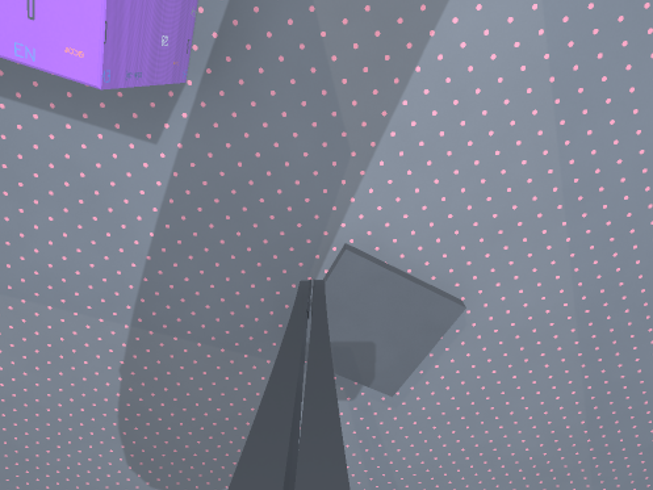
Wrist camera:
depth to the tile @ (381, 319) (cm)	21.5
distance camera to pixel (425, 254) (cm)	20.6
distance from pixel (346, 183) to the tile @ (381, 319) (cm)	8.2
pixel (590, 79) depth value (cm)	16.7
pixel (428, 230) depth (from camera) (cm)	20.0
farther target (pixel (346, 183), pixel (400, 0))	pixel (346, 183)
